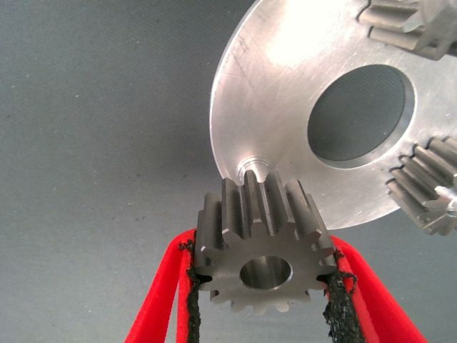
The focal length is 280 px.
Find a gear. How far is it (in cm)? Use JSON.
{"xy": [264, 246], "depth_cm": 7.6}
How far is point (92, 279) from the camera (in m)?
0.179
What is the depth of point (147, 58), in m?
0.113
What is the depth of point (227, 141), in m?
0.130
